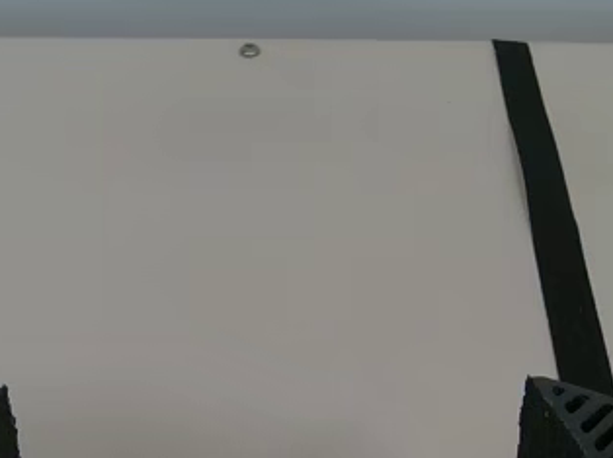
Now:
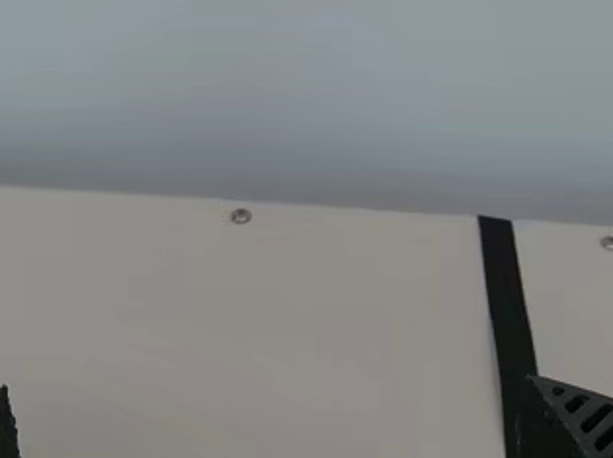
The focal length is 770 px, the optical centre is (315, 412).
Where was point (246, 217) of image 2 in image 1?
[256, 51]
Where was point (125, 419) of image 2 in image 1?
[142, 229]
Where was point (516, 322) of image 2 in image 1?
[537, 130]
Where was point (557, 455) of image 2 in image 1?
on the gripper
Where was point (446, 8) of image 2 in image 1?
out of view
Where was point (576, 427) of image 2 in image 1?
on the gripper
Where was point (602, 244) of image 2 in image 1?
out of view
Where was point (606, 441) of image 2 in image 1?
on the gripper
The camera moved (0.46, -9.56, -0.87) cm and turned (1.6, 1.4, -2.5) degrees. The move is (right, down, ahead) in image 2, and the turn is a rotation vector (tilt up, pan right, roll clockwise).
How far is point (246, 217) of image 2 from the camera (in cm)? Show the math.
In image 1: (256, 51)
Lens distortion: small
Without the rotation = (256, 51) rotated by (-1.6, -1.4, 2.5) degrees = (253, 74)
Shift in y = 74 - 217 = -143 px
Pixels from centre = 74 - 412 = -338 px
Depth = (focal length · move down - pixels from centre · move ahead) / shift = (770 · (-9.56) - (-338) · (-0.87)) / (-143) = (-7361.2 - 294.06) / (-143) = -7655.26 / (-143) = 53.5 cm
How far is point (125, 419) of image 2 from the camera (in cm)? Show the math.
In image 1: (142, 229)
Lens distortion: small
Without the rotation = (142, 229) rotated by (-1.6, -1.4, 2.5) degrees = (131, 243)
Shift in y = 243 - 419 = -176 px
Pixels from centre = 243 - 412 = -169 px
Depth = (focal length · move down - pixels from centre · move ahead) / shift = (770 · (-9.56) - (-169) · (-0.87)) / (-176) = (-7361.2 - 147.03) / (-176) = -7508.23 / (-176) = 42.7 cm
